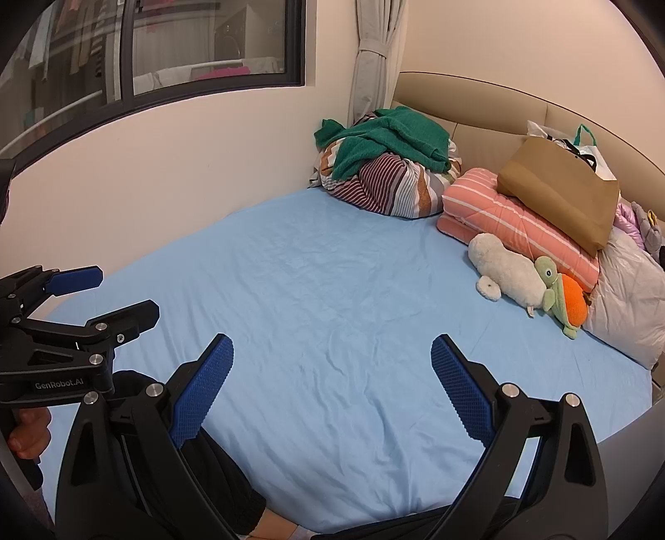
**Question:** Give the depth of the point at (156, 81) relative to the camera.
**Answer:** 638 millimeters

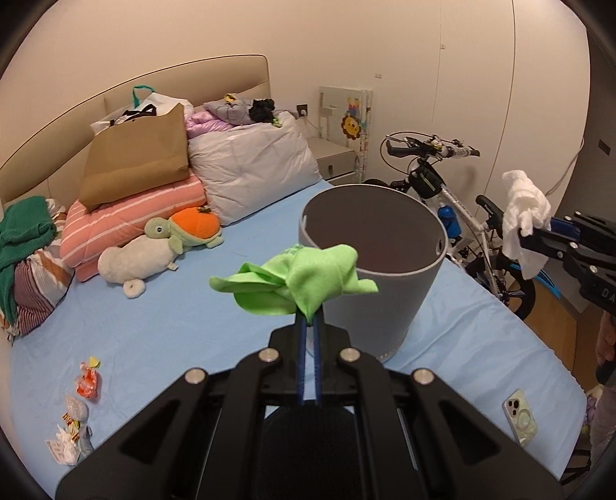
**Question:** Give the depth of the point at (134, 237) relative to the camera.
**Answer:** 613 millimeters

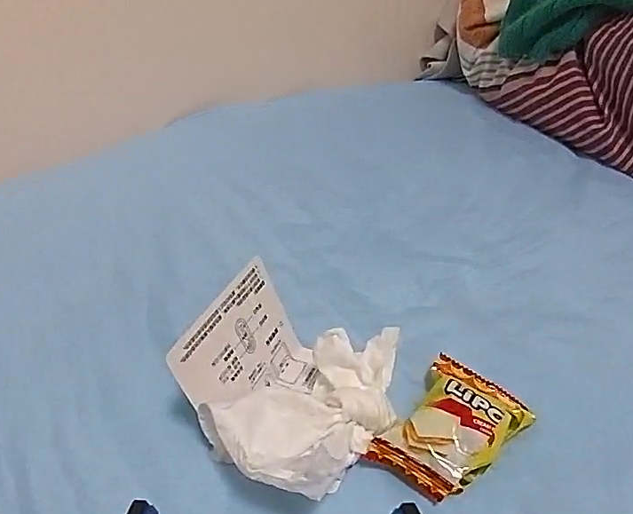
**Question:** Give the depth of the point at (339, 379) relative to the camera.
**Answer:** 276 millimeters

